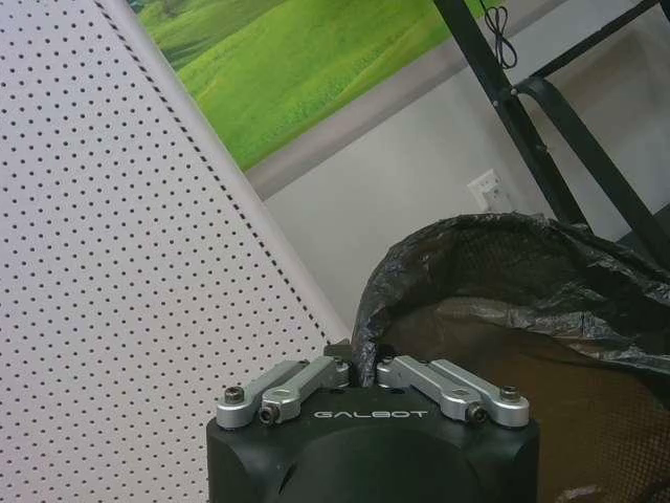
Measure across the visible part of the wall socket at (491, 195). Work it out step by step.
True span: about 7.3 cm
Edge pixels: (477, 203), (504, 189)
Apparent span = sqrt((504 - 477)^2 + (203 - 189)^2) = 30 px
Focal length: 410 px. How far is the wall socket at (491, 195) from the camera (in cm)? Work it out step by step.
Depth = focal length * true span / apparent span = 410 * 7.3 / 30 = 99.8 cm
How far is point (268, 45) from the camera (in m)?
0.987
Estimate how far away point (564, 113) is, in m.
0.808
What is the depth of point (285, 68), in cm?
99.6
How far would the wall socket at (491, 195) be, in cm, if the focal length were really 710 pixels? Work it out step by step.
Depth = focal length * true span / apparent span = 710 * 7.3 / 30 = 172.8 cm
